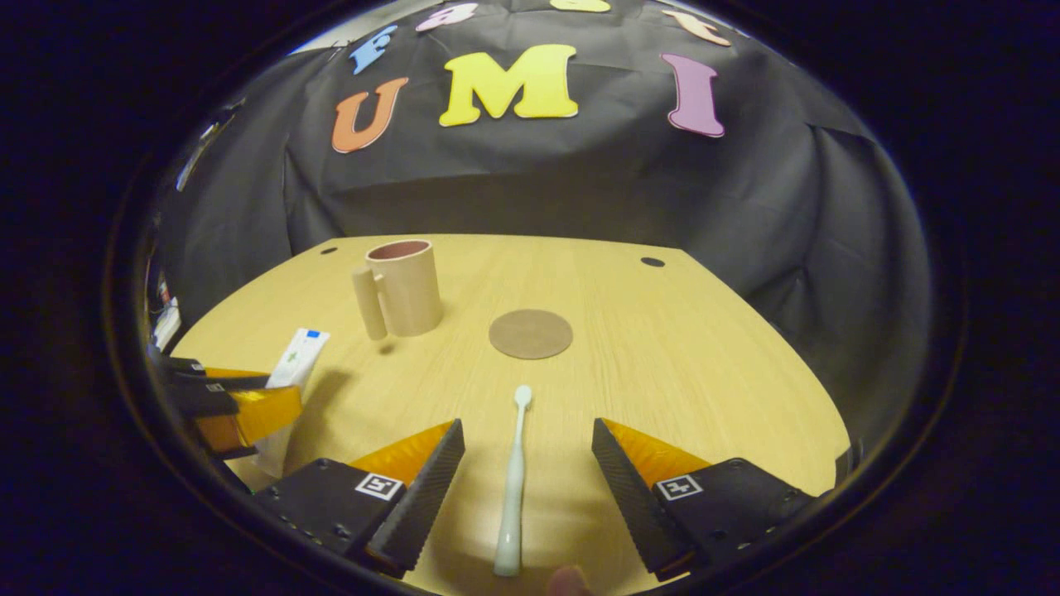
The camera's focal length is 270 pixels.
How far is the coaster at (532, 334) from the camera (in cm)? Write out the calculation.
True size ≈ 9.1 cm
Edge pixels: (489, 334), (572, 334)
Size in the image = 572 − 489 = 83 px
Depth = focal length × true size / size in the image = 270 × 9.1 / 83 = 29.6 cm
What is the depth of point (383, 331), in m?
0.233
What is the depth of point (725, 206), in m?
0.524
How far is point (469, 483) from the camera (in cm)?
13.0
